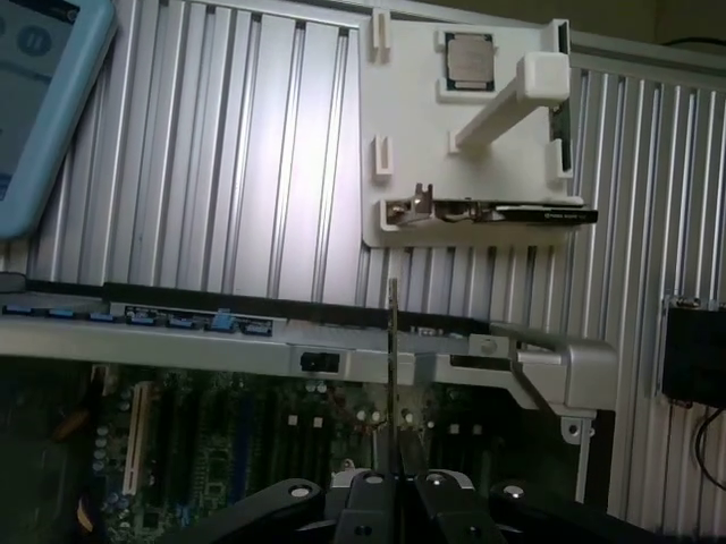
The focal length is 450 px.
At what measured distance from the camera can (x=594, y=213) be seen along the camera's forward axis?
1.159ft

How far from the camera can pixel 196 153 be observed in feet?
1.273

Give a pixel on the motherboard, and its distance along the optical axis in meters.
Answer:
[228,466], 0.371 meters

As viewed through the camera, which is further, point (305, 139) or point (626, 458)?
point (626, 458)

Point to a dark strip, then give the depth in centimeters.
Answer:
(543, 212), 34.3 centimeters

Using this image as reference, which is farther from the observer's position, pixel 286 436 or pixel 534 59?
pixel 286 436

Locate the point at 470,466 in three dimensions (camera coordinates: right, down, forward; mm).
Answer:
(96, 168, 395)

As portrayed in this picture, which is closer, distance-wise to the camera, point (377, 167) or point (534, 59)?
point (534, 59)

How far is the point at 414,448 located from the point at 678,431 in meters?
0.446

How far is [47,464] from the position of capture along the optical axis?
30.5 centimetres

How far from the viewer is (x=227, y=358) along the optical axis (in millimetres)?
223

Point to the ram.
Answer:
(393, 351)

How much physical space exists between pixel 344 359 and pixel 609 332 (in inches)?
12.74

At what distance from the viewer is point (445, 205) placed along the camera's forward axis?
1.102 feet

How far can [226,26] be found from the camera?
1.290ft

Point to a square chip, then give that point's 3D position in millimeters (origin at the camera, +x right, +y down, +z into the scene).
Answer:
(467,59), at (95, -195, 398)

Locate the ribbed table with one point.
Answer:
(228, 147)

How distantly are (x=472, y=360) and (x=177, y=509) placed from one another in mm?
277

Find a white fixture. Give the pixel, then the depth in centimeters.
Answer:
[408,136], 40.2 centimeters

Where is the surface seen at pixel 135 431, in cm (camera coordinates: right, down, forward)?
(-18.1, 12.3, 35.3)

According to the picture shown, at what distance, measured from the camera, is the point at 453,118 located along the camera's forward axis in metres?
0.408

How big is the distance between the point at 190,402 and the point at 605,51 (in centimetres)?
51.3

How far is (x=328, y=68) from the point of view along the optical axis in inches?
15.96
